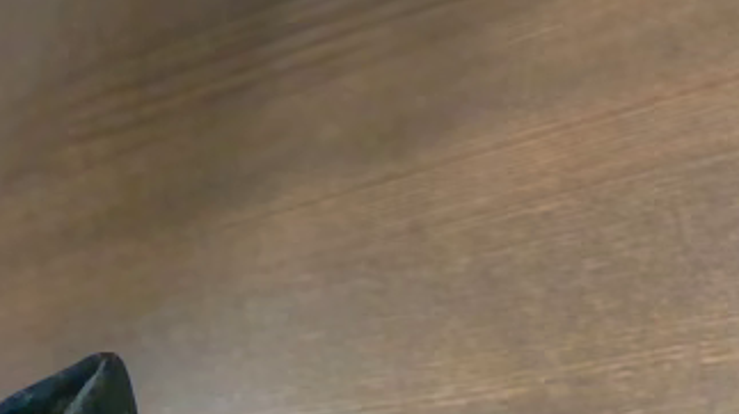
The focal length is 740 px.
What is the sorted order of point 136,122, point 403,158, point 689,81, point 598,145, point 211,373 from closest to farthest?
point 689,81, point 598,145, point 403,158, point 211,373, point 136,122

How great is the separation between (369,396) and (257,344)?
0.225 ft

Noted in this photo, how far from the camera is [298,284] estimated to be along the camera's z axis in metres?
0.388

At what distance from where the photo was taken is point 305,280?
386mm

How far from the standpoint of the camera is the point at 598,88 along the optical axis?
1.015ft

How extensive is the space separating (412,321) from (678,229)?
13.0cm

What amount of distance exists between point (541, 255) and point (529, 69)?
8.3 centimetres

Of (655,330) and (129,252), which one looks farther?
(129,252)

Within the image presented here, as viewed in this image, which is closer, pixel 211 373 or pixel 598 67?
pixel 598 67

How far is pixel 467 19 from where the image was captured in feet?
1.118

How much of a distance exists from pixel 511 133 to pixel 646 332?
0.342ft

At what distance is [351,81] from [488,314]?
13.2 centimetres

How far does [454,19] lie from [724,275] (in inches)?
6.57

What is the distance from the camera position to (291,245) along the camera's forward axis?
391mm

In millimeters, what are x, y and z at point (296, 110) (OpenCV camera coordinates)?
(-36, -50, 389)

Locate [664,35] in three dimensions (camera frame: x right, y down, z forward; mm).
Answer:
(124, -72, 295)

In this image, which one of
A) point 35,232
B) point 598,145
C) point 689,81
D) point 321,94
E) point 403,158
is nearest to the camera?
point 689,81

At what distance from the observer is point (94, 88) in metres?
0.460

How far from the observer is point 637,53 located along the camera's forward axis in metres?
0.301

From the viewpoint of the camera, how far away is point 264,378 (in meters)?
0.398

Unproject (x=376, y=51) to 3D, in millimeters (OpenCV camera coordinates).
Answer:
(4, -77, 366)

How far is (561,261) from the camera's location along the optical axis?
319 mm

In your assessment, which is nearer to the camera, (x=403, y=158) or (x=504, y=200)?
(x=504, y=200)
